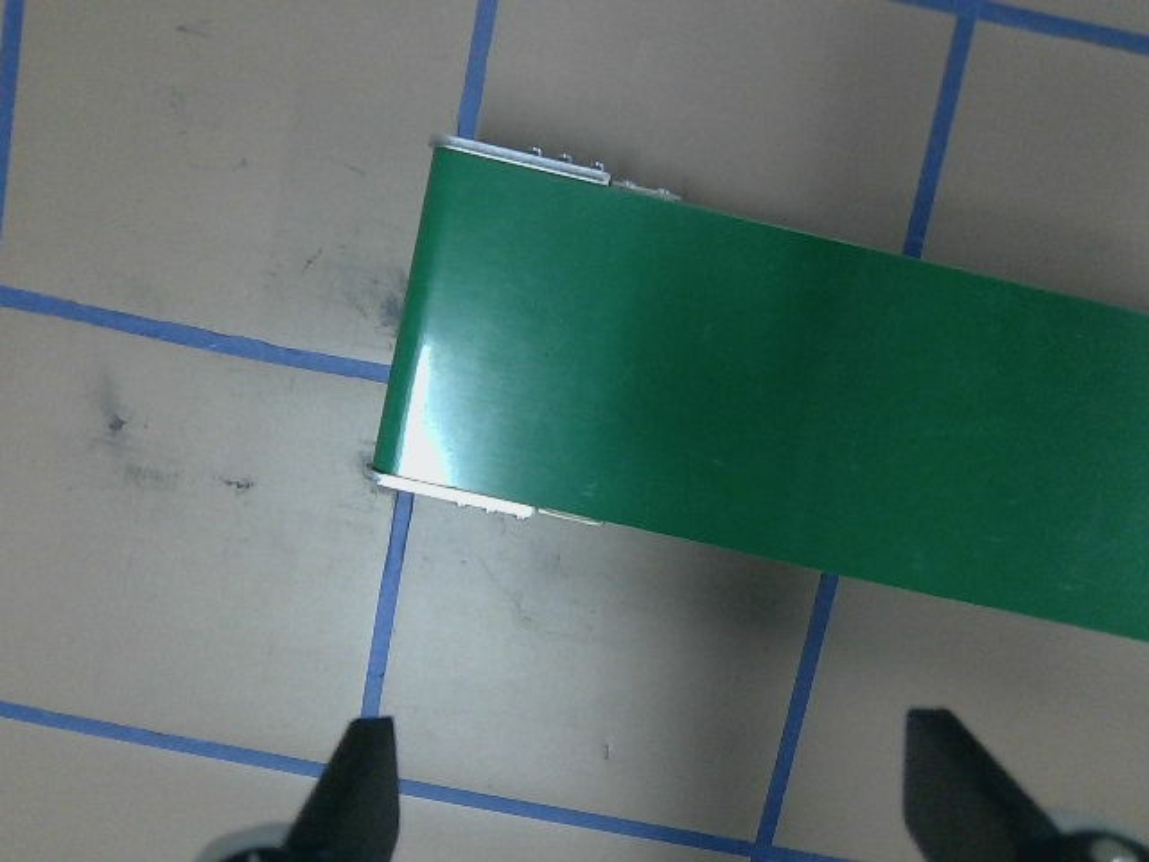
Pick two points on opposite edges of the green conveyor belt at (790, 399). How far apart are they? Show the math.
Actual span: about 14.7 cm
Edges: (757, 553), (826, 239)
Span in pixels = sqrt((826 - 757)^2 + (553 - 239)^2) = 321 px
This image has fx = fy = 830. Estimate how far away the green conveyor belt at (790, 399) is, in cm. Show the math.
Distance = focal length * actual span / span in pixels = 830 * 14.7 / 321 = 38.0 cm
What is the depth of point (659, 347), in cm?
38.1
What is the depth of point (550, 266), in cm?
37.6
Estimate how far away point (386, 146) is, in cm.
43.6
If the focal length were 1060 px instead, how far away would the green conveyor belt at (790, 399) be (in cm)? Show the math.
Distance = focal length * actual span / span in pixels = 1060 * 14.7 / 321 = 48.5 cm
